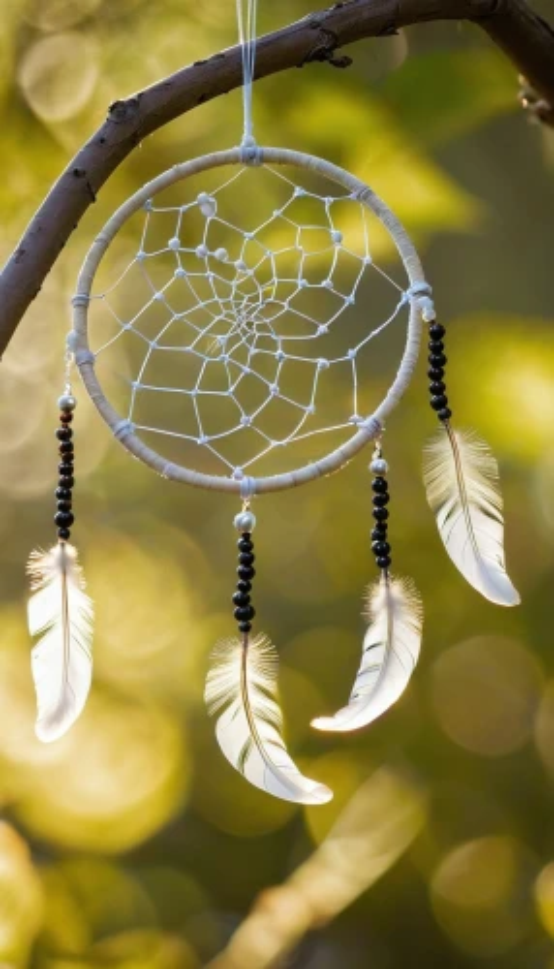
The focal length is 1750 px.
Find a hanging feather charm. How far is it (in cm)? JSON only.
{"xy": [59, 611], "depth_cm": 66.3}
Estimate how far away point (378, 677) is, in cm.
64.7
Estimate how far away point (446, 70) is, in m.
0.88
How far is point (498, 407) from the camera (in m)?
0.91
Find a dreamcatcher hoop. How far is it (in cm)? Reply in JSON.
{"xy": [365, 425], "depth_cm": 63.9}
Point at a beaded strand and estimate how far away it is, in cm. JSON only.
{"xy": [64, 468], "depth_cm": 64.3}
